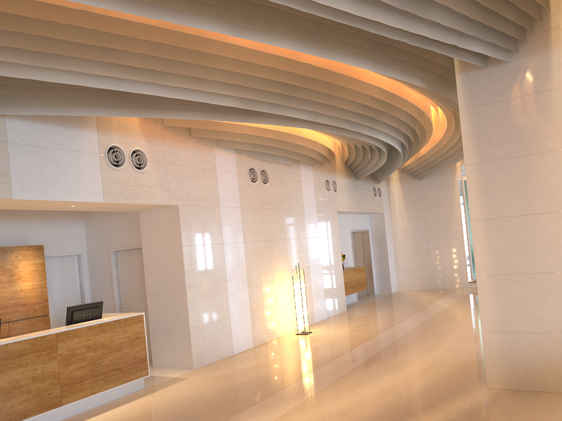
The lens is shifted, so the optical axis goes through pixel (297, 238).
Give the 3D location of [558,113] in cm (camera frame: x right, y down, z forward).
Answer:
(266, -128, 497)

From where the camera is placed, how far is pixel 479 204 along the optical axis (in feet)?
17.7

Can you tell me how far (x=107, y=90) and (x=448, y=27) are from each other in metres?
3.74

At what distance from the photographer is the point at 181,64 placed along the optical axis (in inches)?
199

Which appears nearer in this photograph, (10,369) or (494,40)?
(494,40)

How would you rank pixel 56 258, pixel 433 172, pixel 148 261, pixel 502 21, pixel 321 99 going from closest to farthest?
pixel 502 21, pixel 321 99, pixel 148 261, pixel 56 258, pixel 433 172

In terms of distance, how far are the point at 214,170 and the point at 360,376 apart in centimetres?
434

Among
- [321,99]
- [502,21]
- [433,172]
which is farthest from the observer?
[433,172]

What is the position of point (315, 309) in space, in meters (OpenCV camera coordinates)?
(0.40, 1.63, 11.17)

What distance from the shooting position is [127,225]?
8.56 m

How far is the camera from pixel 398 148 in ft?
31.7

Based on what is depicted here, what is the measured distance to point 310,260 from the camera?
11180 millimetres

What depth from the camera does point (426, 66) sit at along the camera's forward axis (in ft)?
18.2

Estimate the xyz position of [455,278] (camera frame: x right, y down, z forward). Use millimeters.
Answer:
(4908, 1254, 15177)

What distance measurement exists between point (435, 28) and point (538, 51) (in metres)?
1.43

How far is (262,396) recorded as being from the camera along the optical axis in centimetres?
592

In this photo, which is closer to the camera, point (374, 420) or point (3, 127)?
point (374, 420)

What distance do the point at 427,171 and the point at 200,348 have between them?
929cm

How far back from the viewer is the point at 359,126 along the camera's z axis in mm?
7798

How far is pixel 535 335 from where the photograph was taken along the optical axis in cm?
514

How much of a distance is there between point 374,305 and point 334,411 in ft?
26.6

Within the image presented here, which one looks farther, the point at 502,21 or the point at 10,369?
the point at 10,369

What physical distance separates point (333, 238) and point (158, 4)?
30.2 feet
